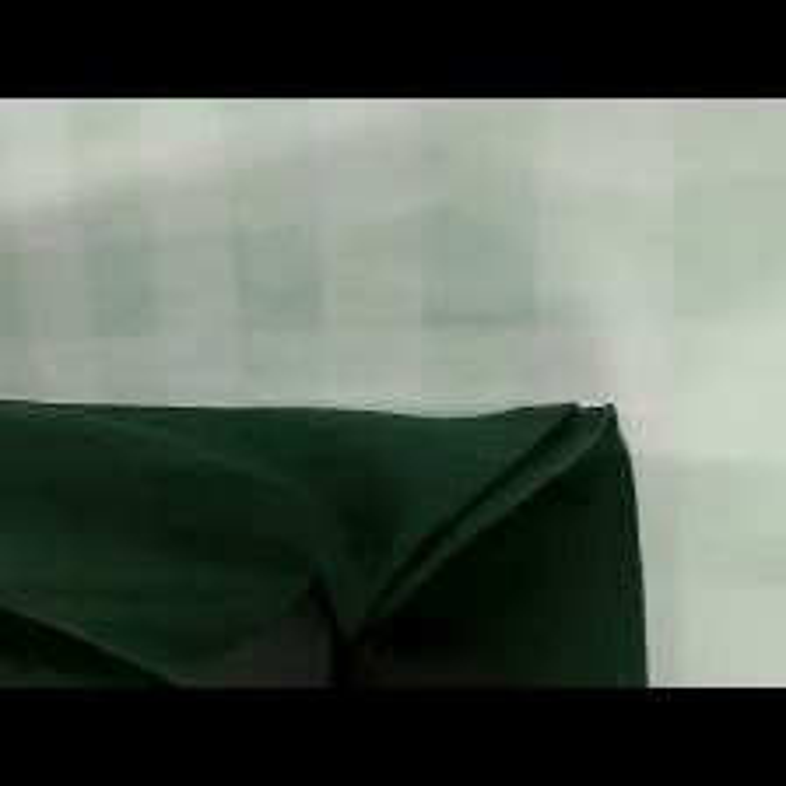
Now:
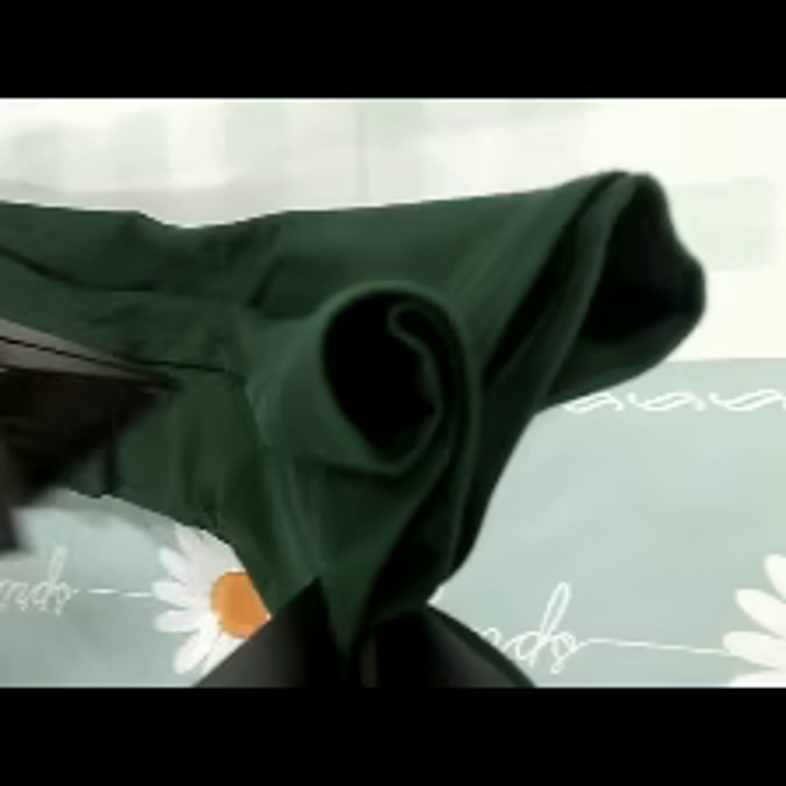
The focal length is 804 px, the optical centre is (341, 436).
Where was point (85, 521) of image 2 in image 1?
out of view
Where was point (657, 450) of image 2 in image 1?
out of view
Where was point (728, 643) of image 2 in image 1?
out of view
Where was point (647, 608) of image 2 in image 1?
out of view
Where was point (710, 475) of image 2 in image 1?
out of view
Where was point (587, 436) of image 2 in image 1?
out of view
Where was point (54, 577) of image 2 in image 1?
out of view
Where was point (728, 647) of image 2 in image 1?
out of view
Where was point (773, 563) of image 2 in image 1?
out of view
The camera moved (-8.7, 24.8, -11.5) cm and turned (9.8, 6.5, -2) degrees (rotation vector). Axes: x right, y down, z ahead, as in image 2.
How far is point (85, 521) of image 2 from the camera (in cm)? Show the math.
Match in image 1: out of view, so can't triangulate
Estimated depth ≈ 52.3 cm
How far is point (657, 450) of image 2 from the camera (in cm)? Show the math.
Match in image 1: out of view, so can't triangulate
Estimated depth ≈ 38.8 cm
